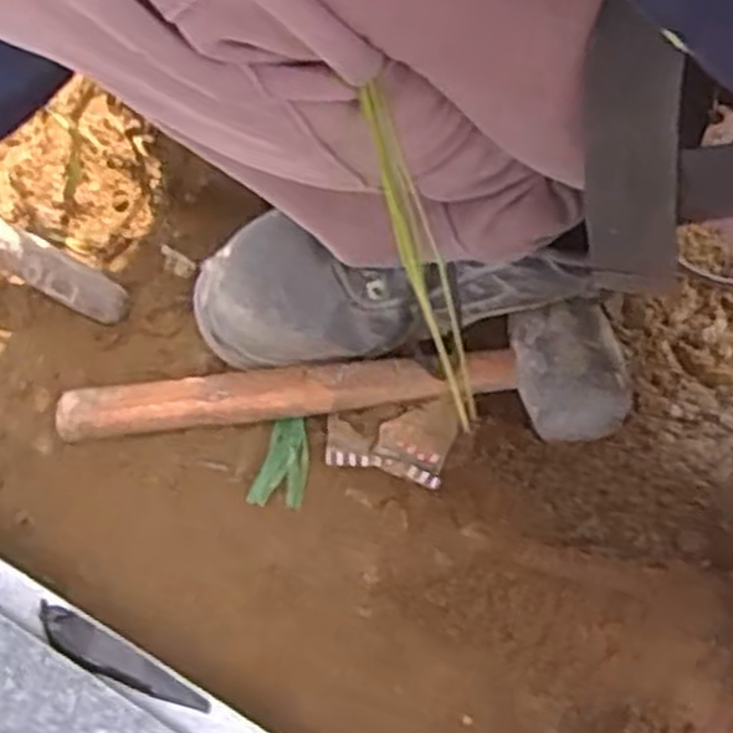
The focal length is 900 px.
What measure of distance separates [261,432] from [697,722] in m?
0.288

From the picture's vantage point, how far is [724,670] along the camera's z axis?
0.467 m

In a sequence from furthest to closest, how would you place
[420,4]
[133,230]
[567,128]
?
[133,230] > [567,128] > [420,4]

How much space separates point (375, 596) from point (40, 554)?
0.633 ft

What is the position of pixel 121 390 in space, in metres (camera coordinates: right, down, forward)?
(-0.148, 0.015, 0.545)

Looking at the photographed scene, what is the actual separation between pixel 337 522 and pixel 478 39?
31.4cm

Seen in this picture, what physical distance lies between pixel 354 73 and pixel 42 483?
1.217ft

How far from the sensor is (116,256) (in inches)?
24.47

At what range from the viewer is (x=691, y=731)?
45.0 cm

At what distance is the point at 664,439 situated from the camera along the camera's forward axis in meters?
0.550

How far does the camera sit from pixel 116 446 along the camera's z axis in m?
0.548

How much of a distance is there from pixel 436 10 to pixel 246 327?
299mm

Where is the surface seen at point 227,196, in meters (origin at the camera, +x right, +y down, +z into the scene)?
(-0.096, -0.118, 0.632)

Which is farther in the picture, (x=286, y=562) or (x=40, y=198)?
(x=40, y=198)

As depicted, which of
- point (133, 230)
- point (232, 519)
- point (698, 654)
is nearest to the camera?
point (698, 654)

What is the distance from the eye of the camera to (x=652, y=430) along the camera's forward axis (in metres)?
0.551

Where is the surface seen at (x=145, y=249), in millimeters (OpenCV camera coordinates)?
(-151, -80, 624)

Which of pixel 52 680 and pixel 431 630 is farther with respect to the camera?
pixel 431 630

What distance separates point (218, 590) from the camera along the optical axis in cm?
50.5

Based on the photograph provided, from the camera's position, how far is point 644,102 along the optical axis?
0.283 m

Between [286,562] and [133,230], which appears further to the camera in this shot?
[133,230]

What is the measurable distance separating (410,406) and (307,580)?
0.118m

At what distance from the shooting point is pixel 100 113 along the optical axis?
0.655 m
